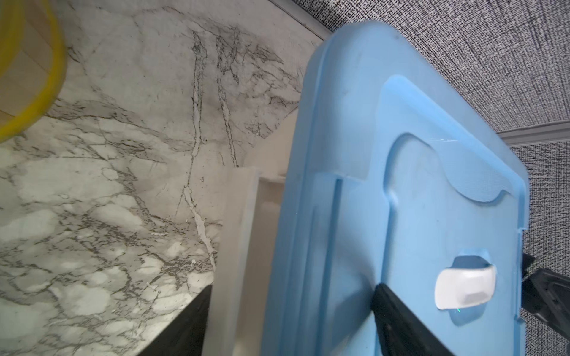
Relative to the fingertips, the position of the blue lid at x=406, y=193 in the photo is higher.
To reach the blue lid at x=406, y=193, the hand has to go right.
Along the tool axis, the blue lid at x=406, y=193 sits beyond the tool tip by 2.9 centimeters.
